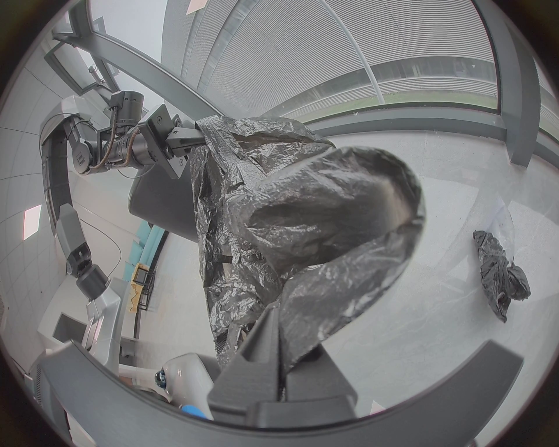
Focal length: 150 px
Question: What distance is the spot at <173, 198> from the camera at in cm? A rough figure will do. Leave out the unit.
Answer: 30

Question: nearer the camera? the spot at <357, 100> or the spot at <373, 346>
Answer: spot at <373, 346>

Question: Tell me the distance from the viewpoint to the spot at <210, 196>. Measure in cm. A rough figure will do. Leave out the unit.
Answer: 16

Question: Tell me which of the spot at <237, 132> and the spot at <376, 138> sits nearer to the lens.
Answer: spot at <237, 132>

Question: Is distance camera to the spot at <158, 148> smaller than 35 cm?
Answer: Yep.

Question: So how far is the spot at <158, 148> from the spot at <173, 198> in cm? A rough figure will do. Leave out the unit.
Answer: 17

